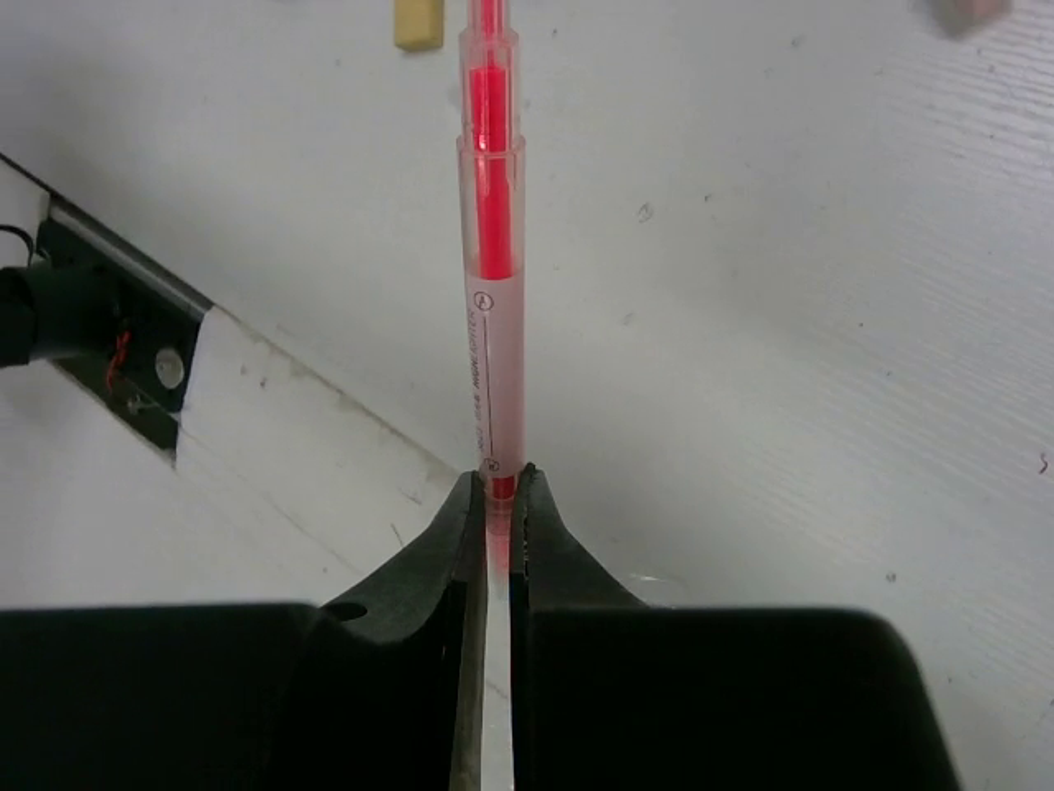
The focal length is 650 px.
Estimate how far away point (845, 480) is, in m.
0.256
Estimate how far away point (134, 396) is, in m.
0.482
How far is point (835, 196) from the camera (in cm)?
24.2
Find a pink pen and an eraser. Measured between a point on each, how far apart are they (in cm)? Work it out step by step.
Pink pen: pixel (491, 144), depth ≈ 8.6 cm
Eraser: pixel (415, 32), depth ≈ 30.8 cm
Gap across the image ≈ 15.0 cm
Depth gap = 30.8 − 8.6 = 22.2 cm
Total distance = √(gap across the image² + depth gap²) = √(15.0² + 22.2²) = 26.8 cm
